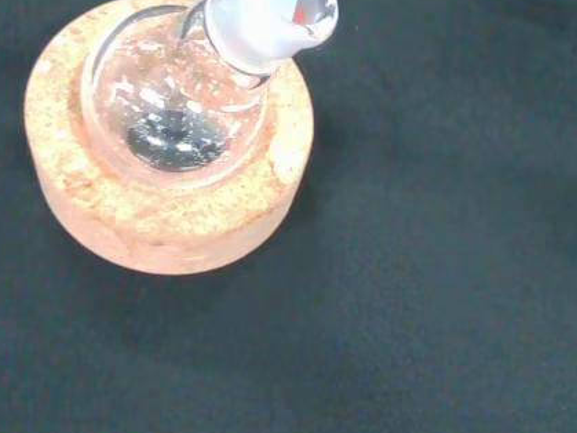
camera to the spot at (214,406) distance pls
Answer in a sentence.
In camera coordinates, the spot at (214,406) has a depth of 23.4 centimeters.
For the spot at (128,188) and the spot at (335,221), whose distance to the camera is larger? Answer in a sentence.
In terms of distance to the camera, between the spot at (128,188) and the spot at (335,221) the larger belongs to the spot at (335,221).
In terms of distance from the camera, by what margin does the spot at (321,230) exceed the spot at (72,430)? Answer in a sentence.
The offset in depth of the spot at (321,230) relative to the spot at (72,430) is 3.5 centimeters.
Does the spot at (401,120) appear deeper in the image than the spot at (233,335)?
Yes
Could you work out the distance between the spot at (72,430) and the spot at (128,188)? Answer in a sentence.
The spot at (128,188) lies at a distance from the spot at (72,430) of about 6.5 centimeters.
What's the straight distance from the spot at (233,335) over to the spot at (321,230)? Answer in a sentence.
The distance of the spot at (233,335) from the spot at (321,230) is about 4.3 centimeters.
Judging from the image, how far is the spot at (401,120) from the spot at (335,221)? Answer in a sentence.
The segment joining the spot at (401,120) and the spot at (335,221) has a length of 4.5 centimeters.
